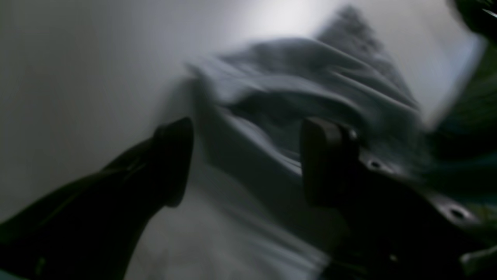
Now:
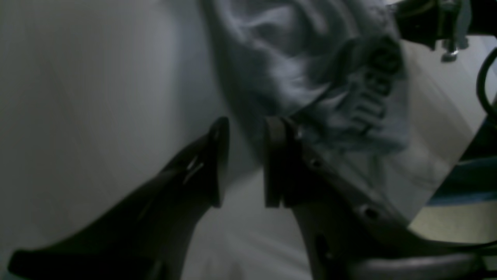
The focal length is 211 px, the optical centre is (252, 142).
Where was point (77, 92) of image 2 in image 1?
[42, 43]
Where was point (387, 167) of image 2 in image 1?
hidden
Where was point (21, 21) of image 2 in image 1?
out of view
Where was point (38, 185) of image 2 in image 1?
out of view
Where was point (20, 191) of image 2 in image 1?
out of view
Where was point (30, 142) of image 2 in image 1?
out of view
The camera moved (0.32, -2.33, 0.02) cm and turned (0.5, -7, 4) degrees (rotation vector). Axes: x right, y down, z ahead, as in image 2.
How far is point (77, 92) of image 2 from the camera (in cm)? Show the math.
Same point in image 1: (42, 43)
Lens distortion: too large to triangulate
Estimated depth ≈ 19.0 cm
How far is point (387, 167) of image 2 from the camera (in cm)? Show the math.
Same point in image 1: hidden, so can't triangulate
Estimated depth ≈ 25.9 cm
